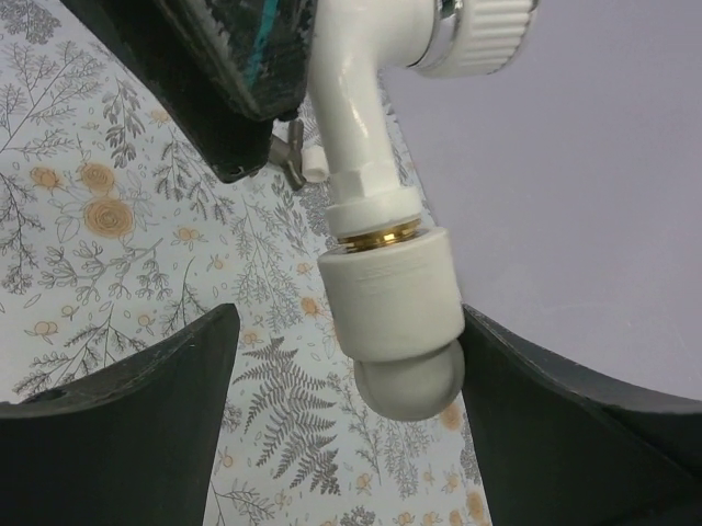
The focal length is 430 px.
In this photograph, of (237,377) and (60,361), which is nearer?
(60,361)

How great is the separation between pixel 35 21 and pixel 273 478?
0.475 m

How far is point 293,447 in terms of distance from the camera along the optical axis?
1.273 ft

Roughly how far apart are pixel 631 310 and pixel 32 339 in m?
0.580

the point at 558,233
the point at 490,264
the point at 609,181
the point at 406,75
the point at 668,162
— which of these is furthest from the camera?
the point at 406,75

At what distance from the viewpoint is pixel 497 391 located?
105 millimetres

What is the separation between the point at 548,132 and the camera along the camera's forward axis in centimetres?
55.7

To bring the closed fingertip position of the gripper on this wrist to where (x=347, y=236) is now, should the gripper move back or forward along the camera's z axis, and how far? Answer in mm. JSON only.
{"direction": "back", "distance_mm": 44}

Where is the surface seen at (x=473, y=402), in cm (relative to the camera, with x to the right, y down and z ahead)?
(3.6, 4.0, 12.5)

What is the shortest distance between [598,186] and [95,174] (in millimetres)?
543

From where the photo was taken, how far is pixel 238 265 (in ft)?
1.417

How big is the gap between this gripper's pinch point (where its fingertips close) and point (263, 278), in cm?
30.6

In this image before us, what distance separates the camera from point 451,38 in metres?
0.116

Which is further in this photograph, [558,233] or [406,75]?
[406,75]

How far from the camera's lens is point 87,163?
37.7 cm

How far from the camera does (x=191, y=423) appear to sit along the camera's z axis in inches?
4.10

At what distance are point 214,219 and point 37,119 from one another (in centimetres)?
16.8

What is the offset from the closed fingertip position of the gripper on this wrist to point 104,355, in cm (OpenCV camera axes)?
(-18.4, 5.2, 17.6)

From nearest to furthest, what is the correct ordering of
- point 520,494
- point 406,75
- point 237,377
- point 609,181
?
point 520,494 → point 237,377 → point 609,181 → point 406,75

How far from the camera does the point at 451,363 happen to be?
12.0cm

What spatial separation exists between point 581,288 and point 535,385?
51.1 centimetres

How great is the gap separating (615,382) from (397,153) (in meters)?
0.659

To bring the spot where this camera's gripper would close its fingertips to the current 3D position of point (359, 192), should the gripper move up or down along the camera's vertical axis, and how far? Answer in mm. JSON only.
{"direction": "up", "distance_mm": 35}

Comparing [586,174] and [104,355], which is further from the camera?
[586,174]

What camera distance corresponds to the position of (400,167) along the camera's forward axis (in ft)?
2.277

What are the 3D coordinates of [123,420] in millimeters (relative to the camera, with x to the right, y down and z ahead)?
(-39, 27, 73)

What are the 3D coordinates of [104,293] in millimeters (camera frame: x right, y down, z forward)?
(-197, 23, 343)
